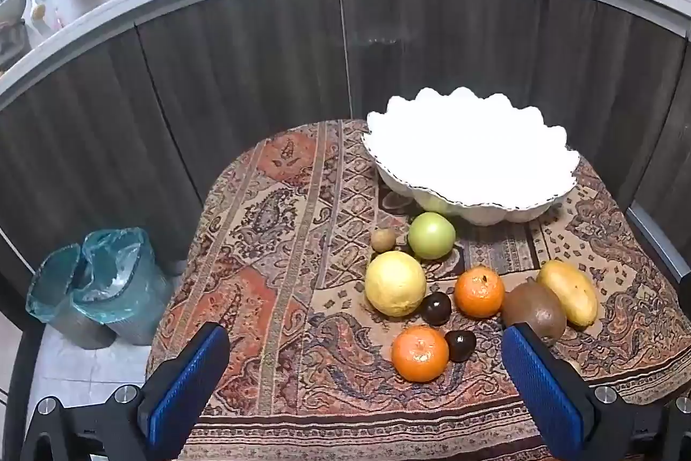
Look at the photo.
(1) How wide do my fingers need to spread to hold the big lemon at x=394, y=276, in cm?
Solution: 5.1
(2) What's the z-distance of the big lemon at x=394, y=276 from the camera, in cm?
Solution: 27.1
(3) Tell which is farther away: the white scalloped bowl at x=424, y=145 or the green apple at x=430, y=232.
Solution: white scalloped bowl
